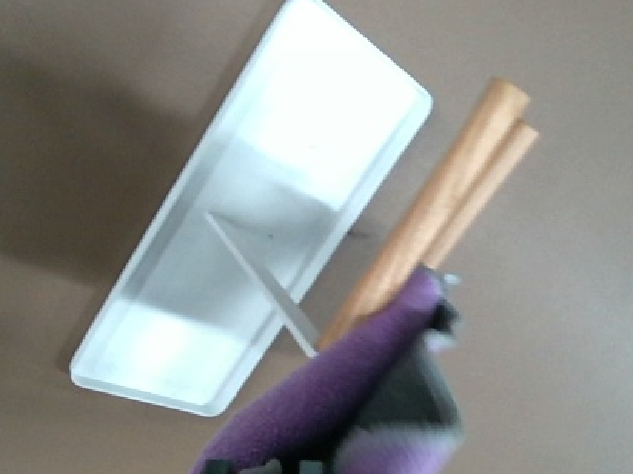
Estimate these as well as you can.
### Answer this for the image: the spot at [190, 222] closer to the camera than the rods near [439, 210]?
No.

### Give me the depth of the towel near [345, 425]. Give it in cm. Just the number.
18.4

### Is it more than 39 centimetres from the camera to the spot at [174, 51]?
No.

